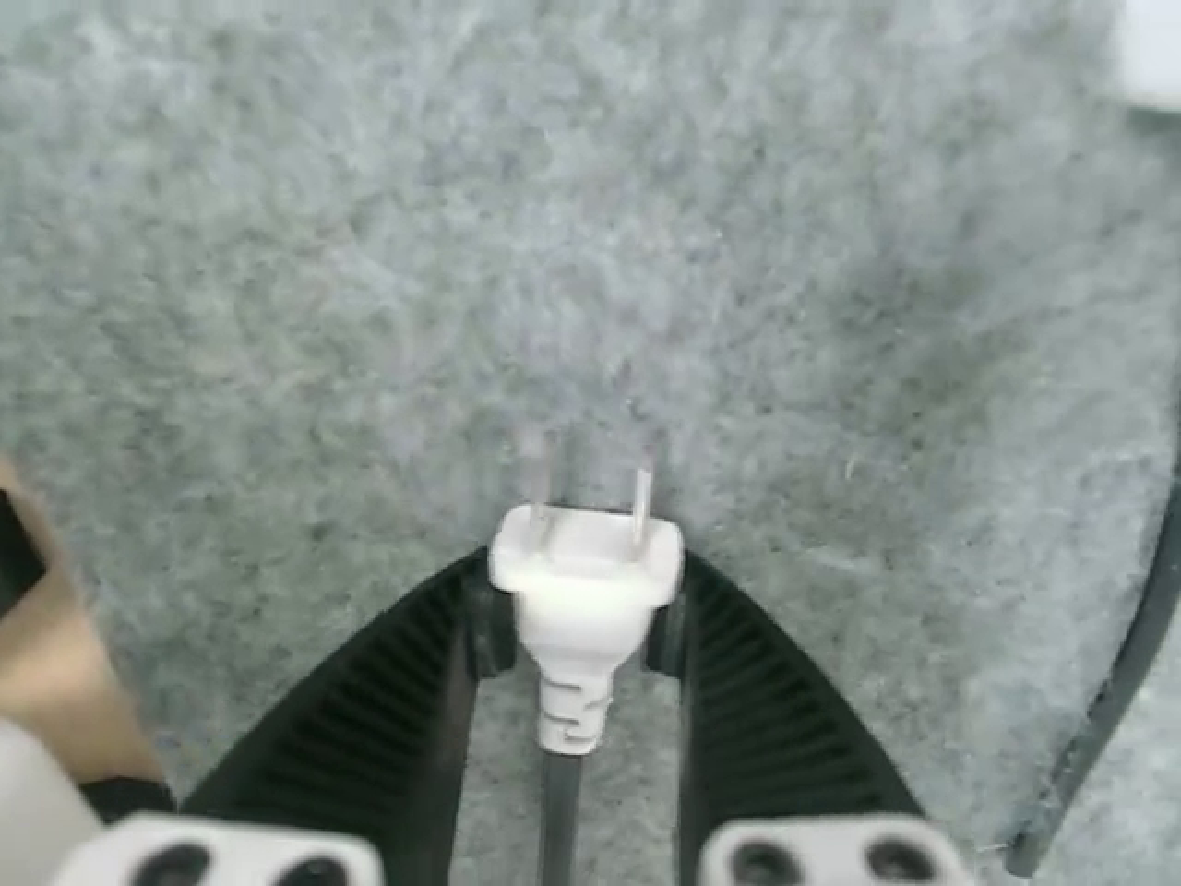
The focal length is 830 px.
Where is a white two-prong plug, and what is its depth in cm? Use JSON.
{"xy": [587, 576], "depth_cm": 11.0}
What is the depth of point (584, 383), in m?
0.111
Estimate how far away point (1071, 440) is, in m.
0.123
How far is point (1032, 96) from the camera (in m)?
0.102
